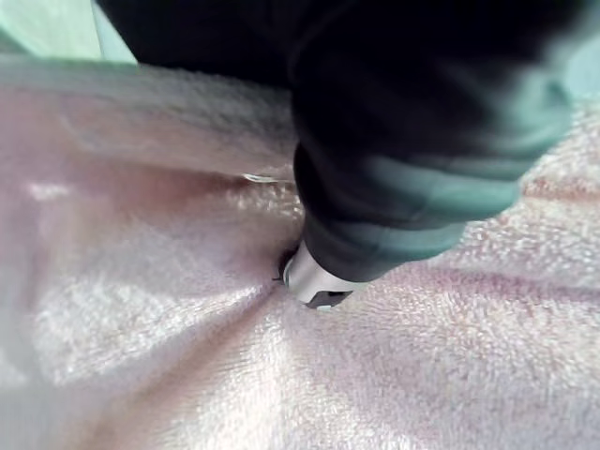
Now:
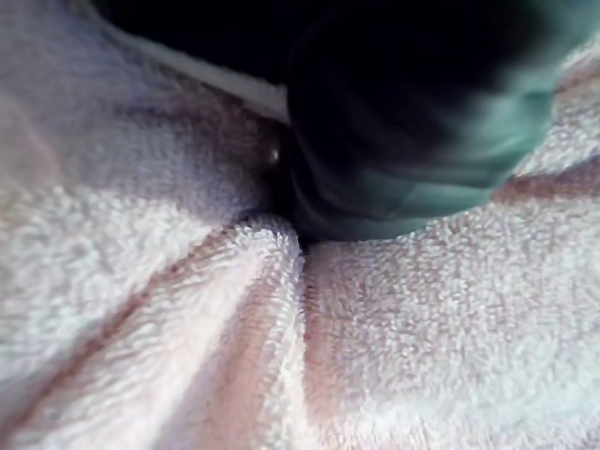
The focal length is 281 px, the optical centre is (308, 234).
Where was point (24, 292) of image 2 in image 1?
out of view
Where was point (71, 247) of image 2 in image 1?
out of view
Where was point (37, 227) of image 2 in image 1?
out of view
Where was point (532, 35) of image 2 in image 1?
on the gripper
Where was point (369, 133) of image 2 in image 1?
on the gripper
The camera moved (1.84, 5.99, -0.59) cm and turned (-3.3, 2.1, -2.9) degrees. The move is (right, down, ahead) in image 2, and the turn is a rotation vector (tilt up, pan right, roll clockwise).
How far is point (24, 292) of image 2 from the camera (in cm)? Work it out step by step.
In image 1: out of view, so can't triangulate
Depth: about 5.9 cm
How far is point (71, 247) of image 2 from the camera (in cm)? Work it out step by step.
In image 1: out of view, so can't triangulate
Depth: about 6.4 cm
